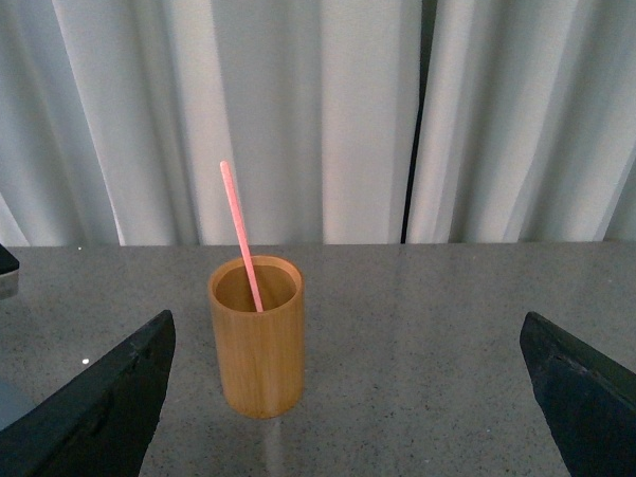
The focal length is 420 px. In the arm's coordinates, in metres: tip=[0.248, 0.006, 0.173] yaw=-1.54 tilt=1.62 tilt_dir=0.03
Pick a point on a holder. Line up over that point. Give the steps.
Holder: pixel (257, 337)
Going straight down, the gripper lands: below the picture
Offset right in the picture ≈ -0.050 m
Offset up in the picture ≈ 0.179 m
Picture right, in the arm's axes = (cos(yaw), sin(yaw)) = (cos(-1.54), sin(-1.54)) = (0.031, -1.000)
Picture up, in the arm's axes = (-sin(yaw), cos(yaw)) = (1.000, 0.031)
Move = offset right × picture right + offset up × picture up = -0.050 × (0.031, -1.000) + 0.179 × (1.000, 0.031) = (0.177, 0.056) m
Goal = tip + move = (0.248, 0.006) + (0.177, 0.056) = (0.425, 0.062) m
Length of the move = √(0.177² + 0.056²) = 0.186 m
Lined up already (within 0.02 m)? 0.186 ≥ 0.02, so no
